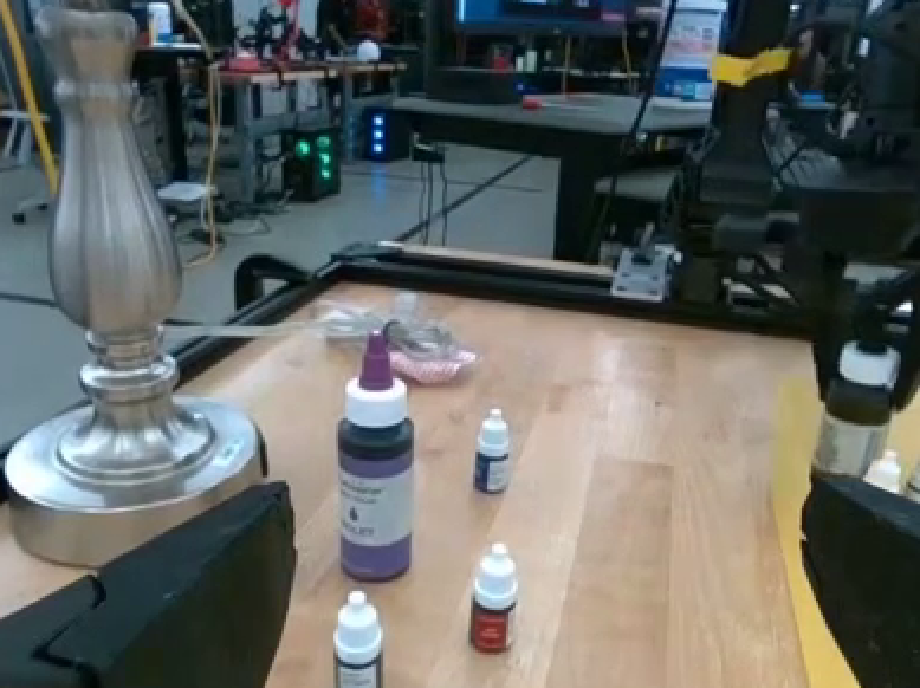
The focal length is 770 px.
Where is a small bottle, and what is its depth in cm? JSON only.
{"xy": [358, 630], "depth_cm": 28.2}
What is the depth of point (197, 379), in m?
0.557
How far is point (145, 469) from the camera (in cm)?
36.8
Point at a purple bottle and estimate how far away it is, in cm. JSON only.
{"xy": [374, 426], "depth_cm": 33.1}
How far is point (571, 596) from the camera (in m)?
0.359
